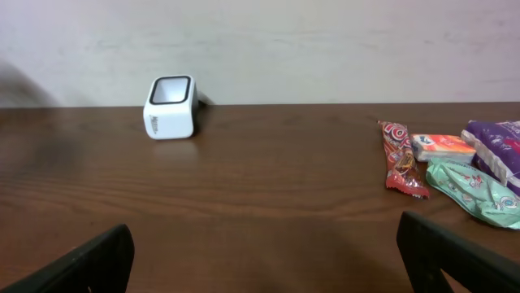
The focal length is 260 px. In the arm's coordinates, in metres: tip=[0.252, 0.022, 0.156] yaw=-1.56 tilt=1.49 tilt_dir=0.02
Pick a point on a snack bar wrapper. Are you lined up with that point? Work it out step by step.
Snack bar wrapper: pixel (403, 178)
Going straight down, the gripper lands: below the image
Gap right in the image ≈ 0.180 m
Gap up in the image ≈ 0.210 m
Image right, in the arm's axes = (cos(yaw), sin(yaw)) = (cos(-1.56), sin(-1.56)) = (0.011, -1.000)
Image up, in the arm's axes = (-sin(yaw), cos(yaw)) = (1.000, 0.011)
Move = gap right × image right + gap up × image up = 0.180 × (0.011, -1.000) + 0.210 × (1.000, 0.011) = (0.212, -0.178) m
Goal = tip + move = (0.252, 0.022) + (0.212, -0.178) = (0.464, -0.156) m
Length of the move = √(0.212² + (-0.178)²) = 0.277 m
Lined up (within 0.02 m)? 0.277 ≥ 0.02, so no
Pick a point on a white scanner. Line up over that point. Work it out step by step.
White scanner: pixel (172, 102)
Going straight down, the gripper lands: below the image
Gap right in the image ≈ -0.161 m
Gap up in the image ≈ 0.386 m
Image right, in the arm's axes = (cos(yaw), sin(yaw)) = (cos(-1.56), sin(-1.56)) = (0.011, -1.000)
Image up, in the arm's axes = (-sin(yaw), cos(yaw)) = (1.000, 0.011)
Move = gap right × image right + gap up × image up = -0.161 × (0.011, -1.000) + 0.386 × (1.000, 0.011) = (0.384, 0.165) m
Goal = tip + move = (0.252, 0.022) + (0.384, 0.165) = (0.636, 0.187) m
Length of the move = √(0.384² + 0.165²) = 0.418 m
Lined up before the move (within 0.02 m)? 0.418 ≥ 0.02, so no
